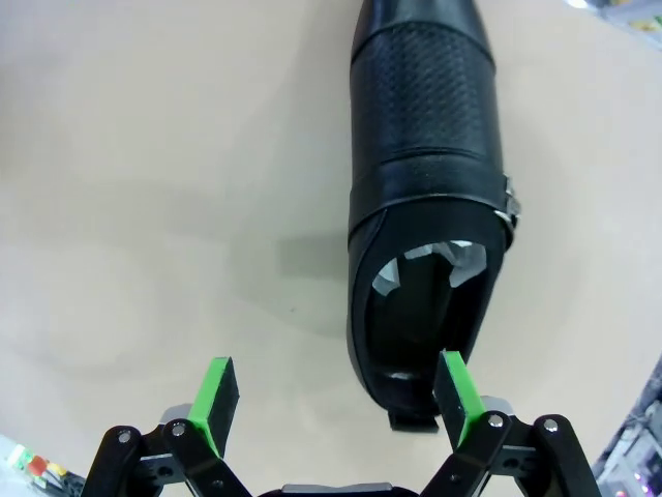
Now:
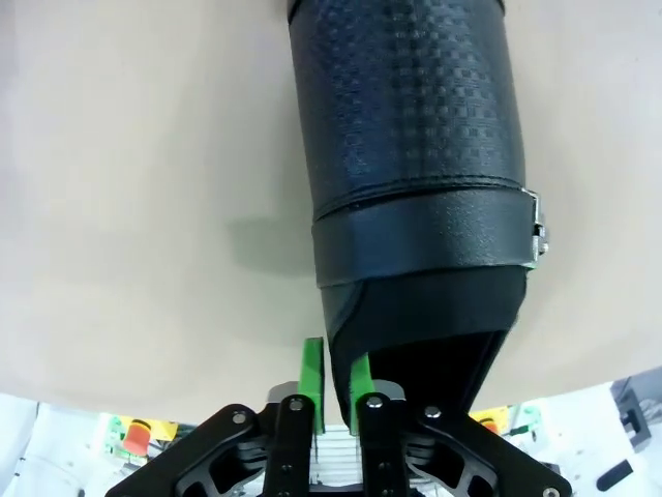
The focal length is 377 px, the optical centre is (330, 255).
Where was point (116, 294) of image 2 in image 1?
[15, 385]
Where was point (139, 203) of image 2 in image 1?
[21, 353]
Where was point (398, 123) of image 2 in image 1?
moved
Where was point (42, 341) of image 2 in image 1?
out of view
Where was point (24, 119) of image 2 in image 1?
out of view
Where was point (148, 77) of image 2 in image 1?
[19, 306]
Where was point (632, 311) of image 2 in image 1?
out of view
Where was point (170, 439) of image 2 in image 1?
[60, 475]
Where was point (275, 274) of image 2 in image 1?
[75, 406]
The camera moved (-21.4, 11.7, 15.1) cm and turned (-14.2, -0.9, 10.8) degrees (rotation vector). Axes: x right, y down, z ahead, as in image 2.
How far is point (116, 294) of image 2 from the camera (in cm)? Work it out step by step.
In image 1: (15, 385)
Lens distortion: too large to triangulate
Depth ~ 21.5 cm
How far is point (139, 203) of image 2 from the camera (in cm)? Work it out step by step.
In image 1: (21, 353)
Lens distortion: too large to triangulate
Depth ~ 18.1 cm
